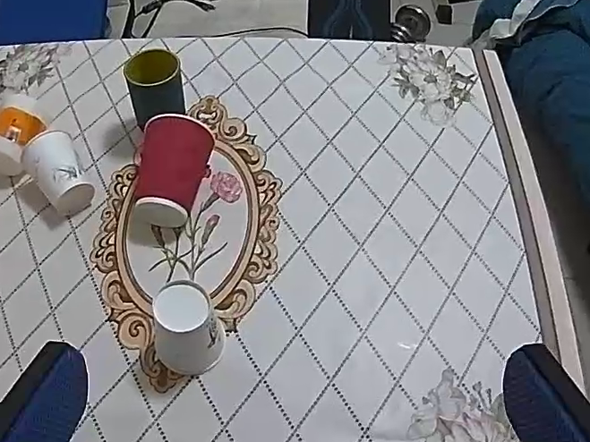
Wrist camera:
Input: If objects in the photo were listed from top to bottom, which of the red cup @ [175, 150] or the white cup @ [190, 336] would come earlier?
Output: the red cup
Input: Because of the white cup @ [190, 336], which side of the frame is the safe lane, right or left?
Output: right
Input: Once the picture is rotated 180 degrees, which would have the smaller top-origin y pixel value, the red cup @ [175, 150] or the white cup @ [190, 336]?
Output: the white cup
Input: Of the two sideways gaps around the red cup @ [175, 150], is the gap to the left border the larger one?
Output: no
